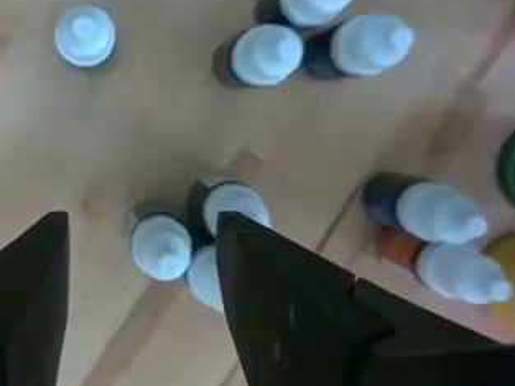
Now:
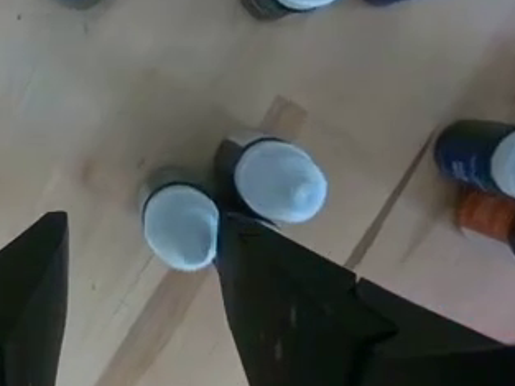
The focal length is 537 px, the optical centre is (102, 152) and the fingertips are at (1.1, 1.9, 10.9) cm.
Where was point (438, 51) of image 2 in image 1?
[362, 120]
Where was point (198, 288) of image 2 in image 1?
[172, 299]
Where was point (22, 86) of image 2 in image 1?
[37, 130]
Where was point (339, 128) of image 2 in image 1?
[287, 176]
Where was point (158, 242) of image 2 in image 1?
[143, 259]
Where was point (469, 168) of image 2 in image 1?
[383, 211]
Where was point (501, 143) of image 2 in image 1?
[404, 192]
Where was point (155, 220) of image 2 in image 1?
[141, 241]
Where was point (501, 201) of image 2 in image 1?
[405, 237]
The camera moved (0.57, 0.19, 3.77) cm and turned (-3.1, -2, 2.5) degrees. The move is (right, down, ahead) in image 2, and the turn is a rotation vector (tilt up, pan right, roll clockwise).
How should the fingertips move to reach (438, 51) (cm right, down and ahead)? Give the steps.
Match in image 1: (362, 120)
Lens distortion: small
Without the rotation = (362, 120) rotated by (3.1, 2, -2.5) degrees = (385, 78)
Disparity in x = 385 - 438 = -53 px
Pixels from centre = 385 - 102 = 283 px
Depth = (focal length × move right - pixels from centre × move ahead) / disparity = (537 × 0.57 - 283 × 3.77) / (-53) = (306.09 - 1066.91) / (-53) = -760.82 / (-53) = 14.4 cm
Right of the camera = (x - centre x) × depth / focal length = (438 - 102) × 14.4 / 537 = 9.0 cm
Down from the camera = (y - centre y) × depth / focal length = (51 - 152) × 14.4 / 537 = -2.7 cm
Offset = (right, down, depth) - fingertips = (9.0, -2.7, 14.4) - (1.1, 1.9, 10.9) = (7.9, -4.6, 3.5) cm
Would the fingertips close on that exact spot? no
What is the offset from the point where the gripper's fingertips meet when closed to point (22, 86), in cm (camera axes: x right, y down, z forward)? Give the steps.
Match in image 1: (37, 130)
Lens distortion: small
Without the rotation = (37, 130) rotated by (3.1, 2, -2.5) degrees = (54, 103)
Disparity in x = 54 - 22 = 32 px
Pixels from centre = 54 - 102 = -48 px
Depth = (focal length × move right - pixels from centre × move ahead) / disparity = (537 × 0.57 - (-48) × 3.77) / 32 = (306.09 - (-180.96)) / 32 = 487.05 / 32 = 15.2 cm
Right of the camera = (x - centre x) × depth / focal length = (22 - 102) × 15.2 / 537 = -2.3 cm
Down from the camera = (y - centre y) × depth / focal length = (86 - 152) × 15.2 / 537 = -1.9 cm
Offset = (right, down, depth) - fingertips = (-2.3, -1.9, 15.2) - (1.1, 1.9, 10.9) = (-3.4, -3.8, 4.3) cm
Would the fingertips close on that exact spot? no
